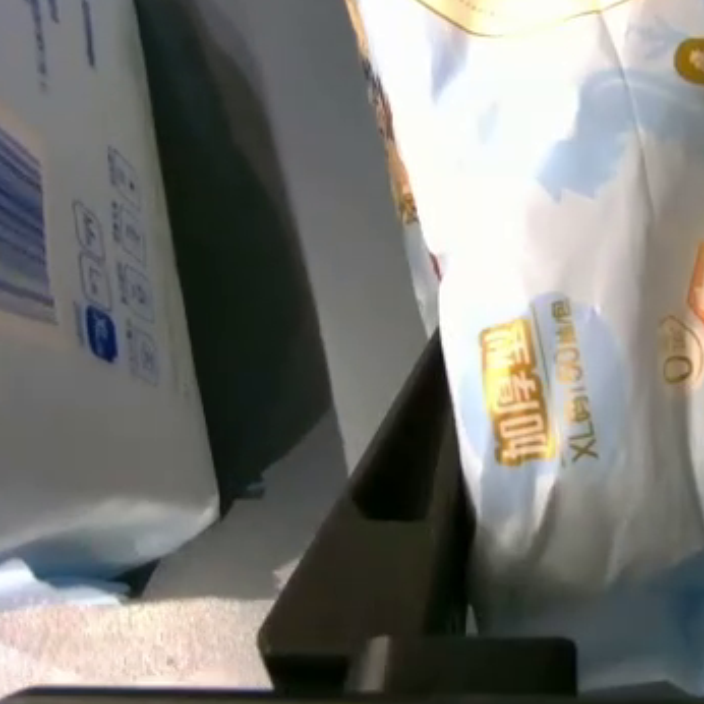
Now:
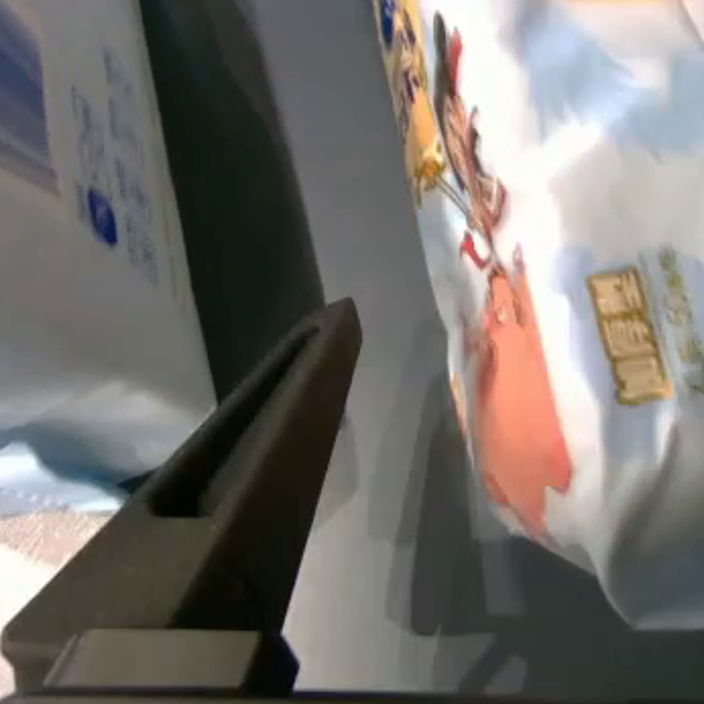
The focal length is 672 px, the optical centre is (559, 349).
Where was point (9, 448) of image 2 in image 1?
[5, 564]
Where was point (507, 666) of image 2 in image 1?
out of view
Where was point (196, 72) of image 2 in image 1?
[204, 146]
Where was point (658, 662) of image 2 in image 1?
out of view
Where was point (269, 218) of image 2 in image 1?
[274, 294]
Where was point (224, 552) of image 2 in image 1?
on the gripper
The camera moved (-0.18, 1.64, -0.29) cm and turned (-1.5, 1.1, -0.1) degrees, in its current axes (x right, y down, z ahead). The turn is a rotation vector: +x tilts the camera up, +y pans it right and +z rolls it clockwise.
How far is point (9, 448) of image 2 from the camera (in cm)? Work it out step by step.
Same point in image 1: (5, 564)
Lens distortion: small
Without the rotation = (5, 564) rotated by (1.5, -1.1, 0.1) degrees = (-13, 547)
Parallax in y = 547 - 448 = 99 px
Pixels from centre = 547 - 349 = 198 px
Depth = (focal length × move down - pixels from centre × move ahead) / parallax = (672 × 1.64 - 198 × (-0.29)) / 99 = (1102.08 - (-57.42)) / 99 = 1159.5 / 99 = 11.7 cm
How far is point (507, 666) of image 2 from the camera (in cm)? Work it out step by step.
Same point in image 1: out of view, so can't triangulate
Depth by eye ≈ 17.1 cm
